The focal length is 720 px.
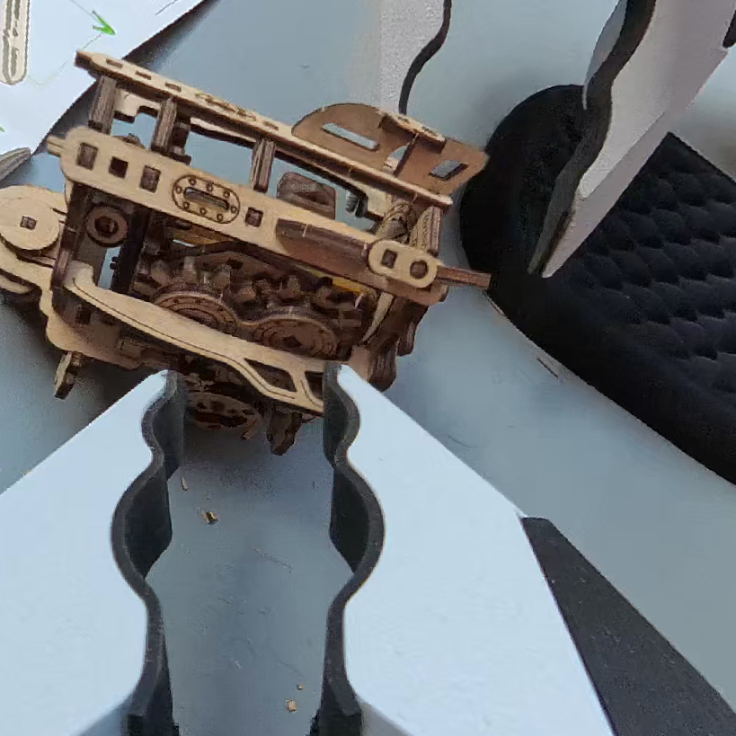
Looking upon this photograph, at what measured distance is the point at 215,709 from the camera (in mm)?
173

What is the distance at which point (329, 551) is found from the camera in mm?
206

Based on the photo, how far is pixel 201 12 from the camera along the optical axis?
10.66 inches

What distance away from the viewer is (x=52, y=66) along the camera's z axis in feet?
0.73

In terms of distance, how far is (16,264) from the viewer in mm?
161

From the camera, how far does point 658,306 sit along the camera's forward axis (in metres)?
0.29

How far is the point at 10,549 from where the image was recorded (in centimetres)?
8.2

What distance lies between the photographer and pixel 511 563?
0.292 feet

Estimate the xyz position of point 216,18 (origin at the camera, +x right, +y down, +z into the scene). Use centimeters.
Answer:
(-5.9, -12.5, 27.3)

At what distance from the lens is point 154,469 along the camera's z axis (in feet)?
0.33
